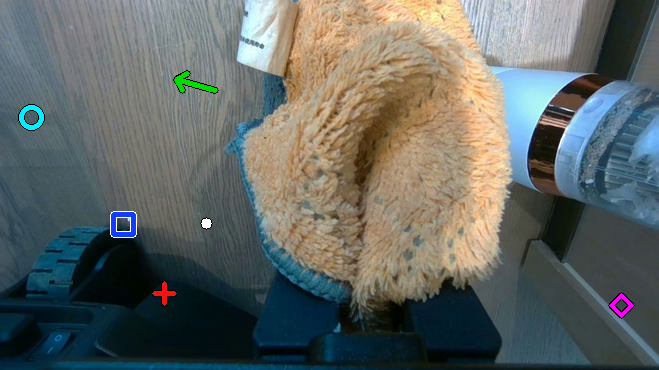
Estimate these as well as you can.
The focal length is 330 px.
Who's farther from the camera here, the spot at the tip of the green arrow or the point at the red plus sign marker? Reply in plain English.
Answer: Of the spot at the tip of the green arrow and the point at the red plus sign marker, the one with the larger depth is the point at the red plus sign marker.
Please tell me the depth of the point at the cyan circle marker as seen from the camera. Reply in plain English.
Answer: In this image, the depth of the point at the cyan circle marker is roughly 41.1 cm.
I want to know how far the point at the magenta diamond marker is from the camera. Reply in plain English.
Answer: Relative to the camera, the point at the magenta diamond marker sits at a depth of 34.7 cm.
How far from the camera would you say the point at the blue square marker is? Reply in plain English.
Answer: The point at the blue square marker appears at a camera distance of 47.3 cm.
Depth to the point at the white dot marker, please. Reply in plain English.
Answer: Seen from the camera, the point at the white dot marker lies at a depth of 46.6 cm.
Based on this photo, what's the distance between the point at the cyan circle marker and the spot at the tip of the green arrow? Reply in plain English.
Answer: The straight-line distance between the point at the cyan circle marker and the spot at the tip of the green arrow is 20.2 cm.
